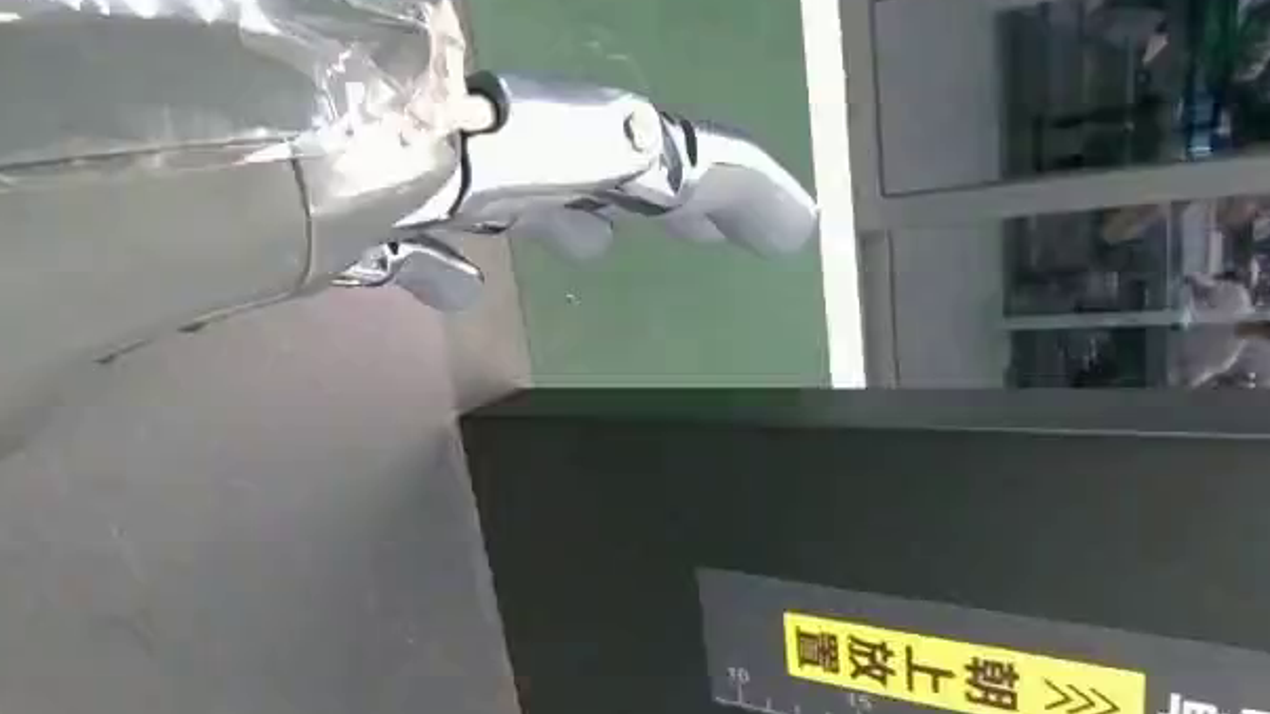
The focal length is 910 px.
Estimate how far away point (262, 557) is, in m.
0.26
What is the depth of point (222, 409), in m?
0.25
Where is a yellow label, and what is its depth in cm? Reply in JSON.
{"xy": [1043, 693], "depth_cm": 22.8}
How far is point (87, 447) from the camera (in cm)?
21.9
